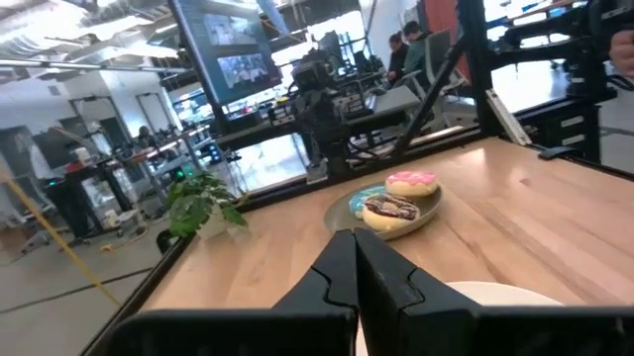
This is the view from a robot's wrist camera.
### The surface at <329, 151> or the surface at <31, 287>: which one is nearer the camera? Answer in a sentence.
It looks like the surface at <329, 151> is nearer.

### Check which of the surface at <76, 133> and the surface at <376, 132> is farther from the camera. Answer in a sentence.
The surface at <76, 133>, it's more distant.

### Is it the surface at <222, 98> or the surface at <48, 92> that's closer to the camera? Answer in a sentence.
It looks like the surface at <222, 98> is nearer.

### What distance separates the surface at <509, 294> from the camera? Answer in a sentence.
The surface at <509, 294> sits about 10.9 inches away.

